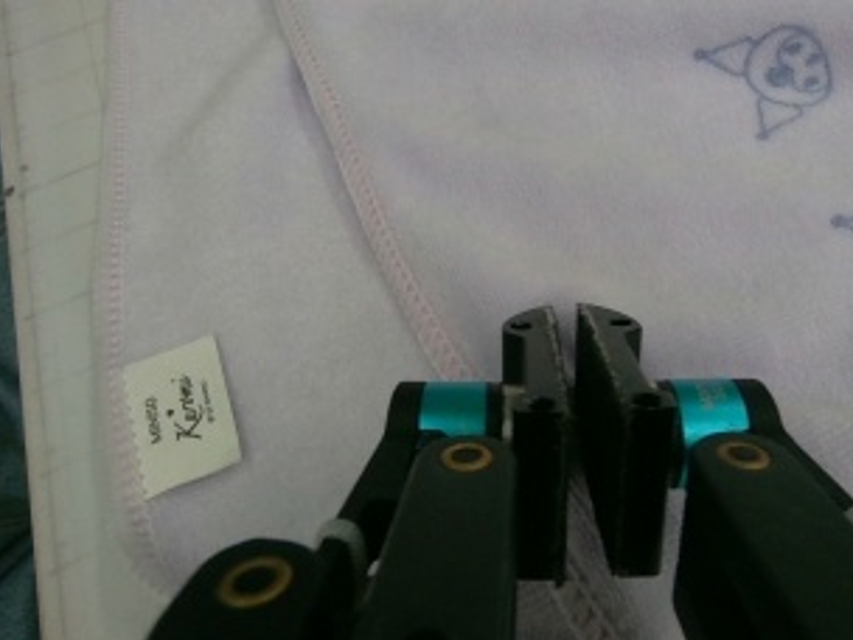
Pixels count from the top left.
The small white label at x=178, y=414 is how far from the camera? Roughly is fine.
0.12 m
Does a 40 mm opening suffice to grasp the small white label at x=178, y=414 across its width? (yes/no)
yes
